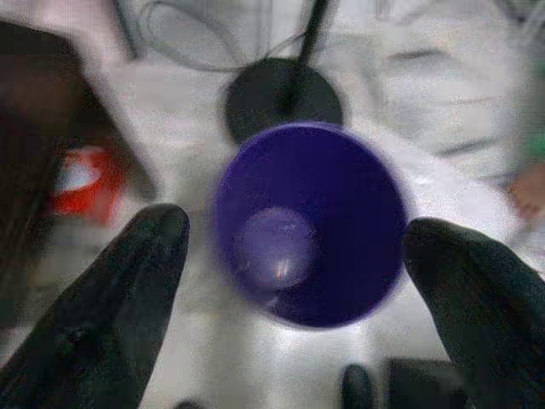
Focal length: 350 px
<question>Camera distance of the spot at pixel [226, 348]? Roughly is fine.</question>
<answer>0.66 m</answer>
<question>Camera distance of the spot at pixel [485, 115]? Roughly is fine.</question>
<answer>0.90 m</answer>
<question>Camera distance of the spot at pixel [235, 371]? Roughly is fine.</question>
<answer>0.66 m</answer>
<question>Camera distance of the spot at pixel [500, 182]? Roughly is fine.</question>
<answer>0.87 m</answer>
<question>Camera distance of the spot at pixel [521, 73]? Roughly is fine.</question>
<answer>0.95 m</answer>
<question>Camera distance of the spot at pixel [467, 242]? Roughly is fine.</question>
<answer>0.08 m</answer>
